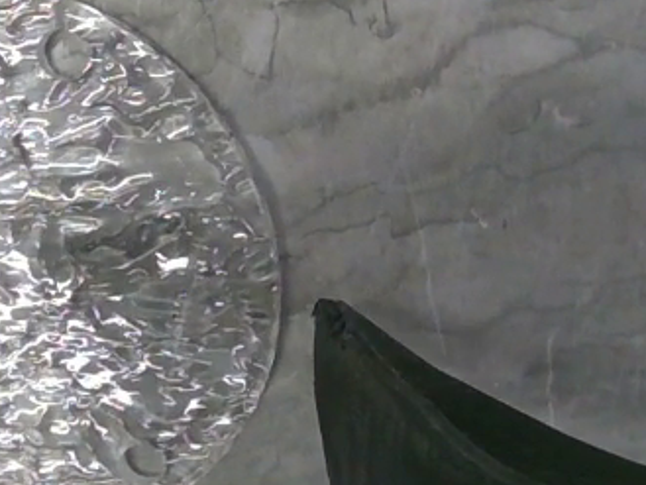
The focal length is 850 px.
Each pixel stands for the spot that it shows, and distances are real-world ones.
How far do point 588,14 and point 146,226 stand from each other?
0.084 metres

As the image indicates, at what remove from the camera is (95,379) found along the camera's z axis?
0.171 metres

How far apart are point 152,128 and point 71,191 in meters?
0.021

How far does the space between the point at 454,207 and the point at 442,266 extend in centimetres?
1.1

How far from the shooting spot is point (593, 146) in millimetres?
151

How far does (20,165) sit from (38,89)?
0.016m

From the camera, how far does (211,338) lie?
167 mm

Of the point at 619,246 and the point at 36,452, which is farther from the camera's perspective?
the point at 36,452

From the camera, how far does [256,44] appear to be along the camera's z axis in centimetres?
14.8

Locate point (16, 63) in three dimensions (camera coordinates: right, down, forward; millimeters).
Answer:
(-57, -33, 151)

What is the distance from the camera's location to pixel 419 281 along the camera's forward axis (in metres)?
0.161

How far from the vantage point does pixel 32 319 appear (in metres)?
0.168

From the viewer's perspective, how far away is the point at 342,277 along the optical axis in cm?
16.1

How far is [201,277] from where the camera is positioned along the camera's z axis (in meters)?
0.163

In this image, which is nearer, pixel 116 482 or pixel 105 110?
pixel 105 110

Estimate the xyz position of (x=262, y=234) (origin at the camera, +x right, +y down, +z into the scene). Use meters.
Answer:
(-0.012, -0.002, 0.159)

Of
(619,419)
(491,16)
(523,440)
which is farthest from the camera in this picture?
(619,419)

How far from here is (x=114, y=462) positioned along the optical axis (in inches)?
6.99

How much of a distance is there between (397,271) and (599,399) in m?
0.043

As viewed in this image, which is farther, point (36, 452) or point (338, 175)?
point (36, 452)

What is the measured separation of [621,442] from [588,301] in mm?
28

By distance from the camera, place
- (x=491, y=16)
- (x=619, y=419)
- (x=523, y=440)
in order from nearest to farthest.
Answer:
(x=523, y=440), (x=491, y=16), (x=619, y=419)

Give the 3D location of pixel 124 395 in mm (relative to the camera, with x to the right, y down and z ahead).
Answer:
(-41, 31, 172)
